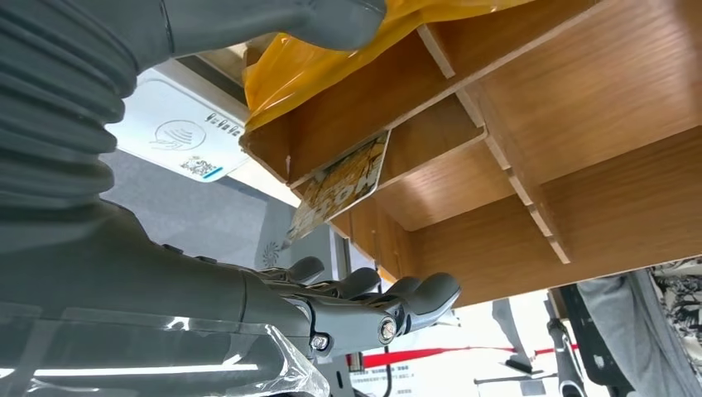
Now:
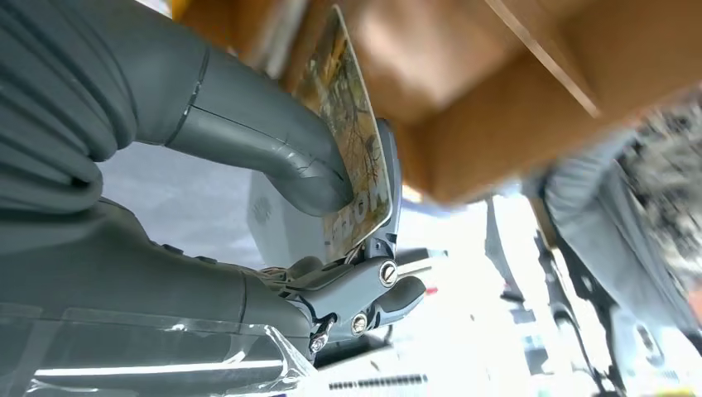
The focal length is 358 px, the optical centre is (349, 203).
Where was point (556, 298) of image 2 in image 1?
[567, 373]
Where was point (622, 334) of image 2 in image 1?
out of view
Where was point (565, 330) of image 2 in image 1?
out of view
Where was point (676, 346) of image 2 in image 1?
out of view
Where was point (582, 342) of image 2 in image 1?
out of view
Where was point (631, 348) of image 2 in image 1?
out of view
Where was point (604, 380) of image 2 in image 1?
out of view
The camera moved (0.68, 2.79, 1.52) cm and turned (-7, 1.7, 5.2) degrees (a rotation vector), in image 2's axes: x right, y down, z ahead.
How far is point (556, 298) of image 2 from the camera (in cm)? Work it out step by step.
Same point in image 1: (567, 373)
Lens distortion: small
Corrected for the turn = (567, 373) rotated by (7, -1.7, -5.2) degrees = (555, 301)
Parallax in y = 301 - 298 = 3 px, too small to triangulate
Depth by eye: about 182.5 cm
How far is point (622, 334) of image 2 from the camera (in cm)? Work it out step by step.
Same point in image 1: out of view, so can't triangulate
Depth by eye: about 151.6 cm
